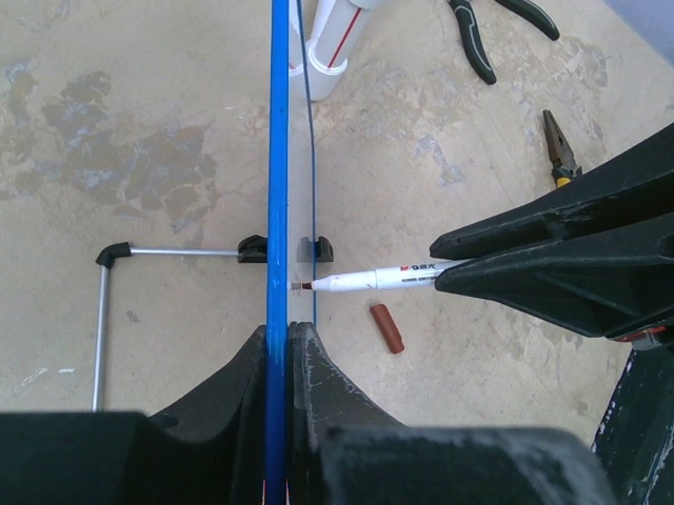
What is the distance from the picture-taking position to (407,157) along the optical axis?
420mm

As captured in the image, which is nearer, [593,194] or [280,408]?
[280,408]

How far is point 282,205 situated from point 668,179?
0.449 ft

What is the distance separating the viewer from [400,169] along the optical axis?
1.358 feet

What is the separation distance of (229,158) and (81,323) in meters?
0.17

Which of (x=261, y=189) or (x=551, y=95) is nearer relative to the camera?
(x=261, y=189)

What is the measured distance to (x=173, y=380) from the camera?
0.31 m

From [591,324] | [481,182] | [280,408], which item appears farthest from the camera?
[481,182]

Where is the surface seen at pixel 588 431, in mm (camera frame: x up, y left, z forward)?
(-159, -222, 410)

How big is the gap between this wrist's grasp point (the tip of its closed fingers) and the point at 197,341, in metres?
0.20

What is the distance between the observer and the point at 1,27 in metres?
0.33

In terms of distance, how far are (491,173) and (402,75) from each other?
0.420 feet

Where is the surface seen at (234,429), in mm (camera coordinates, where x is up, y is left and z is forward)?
(-27, 16, 68)

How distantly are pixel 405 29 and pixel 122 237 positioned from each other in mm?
339

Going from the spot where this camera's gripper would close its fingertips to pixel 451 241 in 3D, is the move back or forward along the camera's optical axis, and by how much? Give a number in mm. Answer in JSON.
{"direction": "forward", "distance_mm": 48}

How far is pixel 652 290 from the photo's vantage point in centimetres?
17.7

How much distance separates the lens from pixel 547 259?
172 mm

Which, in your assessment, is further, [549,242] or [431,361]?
[431,361]

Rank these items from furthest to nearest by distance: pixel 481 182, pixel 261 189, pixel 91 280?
1. pixel 481 182
2. pixel 261 189
3. pixel 91 280

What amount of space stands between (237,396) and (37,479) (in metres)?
0.06

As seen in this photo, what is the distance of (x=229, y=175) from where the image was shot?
359mm

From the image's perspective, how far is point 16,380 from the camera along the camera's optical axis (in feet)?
0.91

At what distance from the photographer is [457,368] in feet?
1.26

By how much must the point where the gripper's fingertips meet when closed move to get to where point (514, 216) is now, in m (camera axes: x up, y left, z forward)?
(0.040, -0.089, 0.041)

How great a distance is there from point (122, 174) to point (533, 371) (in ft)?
1.25

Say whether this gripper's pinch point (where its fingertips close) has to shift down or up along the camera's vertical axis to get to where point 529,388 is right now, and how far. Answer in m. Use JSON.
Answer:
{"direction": "down", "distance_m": 0.093}

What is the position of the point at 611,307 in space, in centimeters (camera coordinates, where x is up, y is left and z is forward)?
(-2.3, -11.3, 19.2)
